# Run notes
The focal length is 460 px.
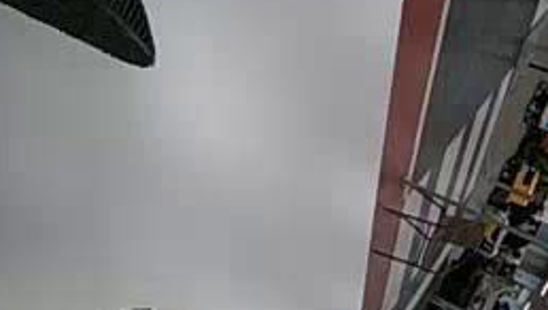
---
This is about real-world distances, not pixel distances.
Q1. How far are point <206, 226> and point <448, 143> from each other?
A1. I'd say 4362 mm.

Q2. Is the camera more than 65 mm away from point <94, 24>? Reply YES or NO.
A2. YES

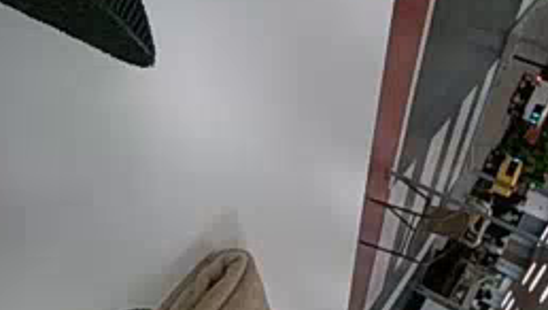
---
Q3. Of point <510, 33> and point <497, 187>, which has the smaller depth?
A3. Looks like point <510, 33>.

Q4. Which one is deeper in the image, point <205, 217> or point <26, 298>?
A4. Point <205, 217> is more distant.

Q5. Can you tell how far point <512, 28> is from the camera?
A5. About 5542 mm.

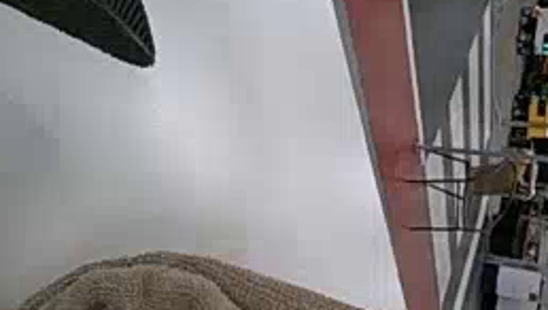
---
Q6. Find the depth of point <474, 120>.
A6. I'd estimate 5111 mm.

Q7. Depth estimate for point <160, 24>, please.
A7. The camera is 240 mm from point <160, 24>.

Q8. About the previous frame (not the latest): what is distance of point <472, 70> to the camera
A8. The depth is 4622 mm.

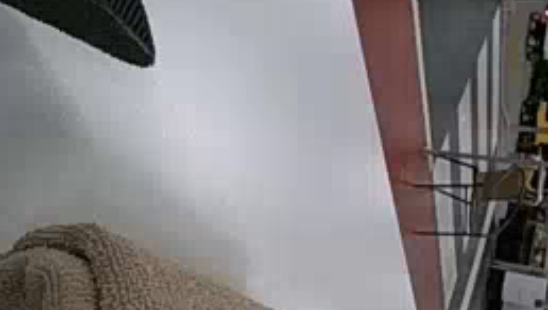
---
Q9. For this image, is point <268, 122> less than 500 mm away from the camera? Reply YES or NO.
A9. YES

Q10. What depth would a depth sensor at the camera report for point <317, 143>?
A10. 362 mm or so.

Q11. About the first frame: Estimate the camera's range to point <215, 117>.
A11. Estimated at 336 mm.

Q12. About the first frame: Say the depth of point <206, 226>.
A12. It's 376 mm away.

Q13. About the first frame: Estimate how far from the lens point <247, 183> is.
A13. Approximately 398 mm.

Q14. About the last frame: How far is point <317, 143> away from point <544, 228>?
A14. It comes to 8365 mm.

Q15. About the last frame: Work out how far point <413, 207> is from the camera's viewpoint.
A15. Close to 3306 mm.

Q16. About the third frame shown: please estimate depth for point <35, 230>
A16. 195 mm.

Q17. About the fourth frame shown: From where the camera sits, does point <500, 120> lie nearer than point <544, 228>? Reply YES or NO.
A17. YES

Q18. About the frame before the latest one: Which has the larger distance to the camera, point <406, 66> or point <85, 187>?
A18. Point <406, 66> is further.

